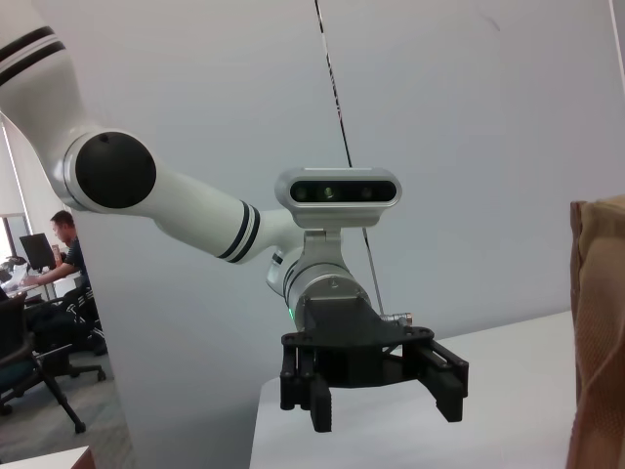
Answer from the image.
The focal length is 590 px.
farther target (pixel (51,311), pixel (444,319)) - Pixel (51,311).
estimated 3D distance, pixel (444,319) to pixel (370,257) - 150 mm.
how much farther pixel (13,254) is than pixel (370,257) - 3870 mm.
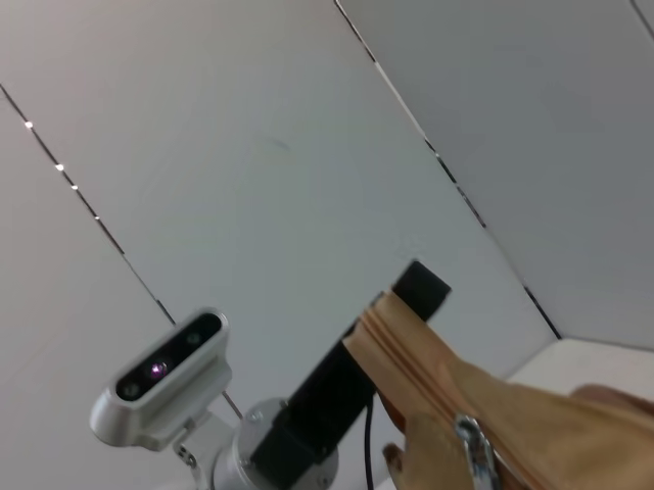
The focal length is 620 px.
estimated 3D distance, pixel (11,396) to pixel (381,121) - 571 mm.
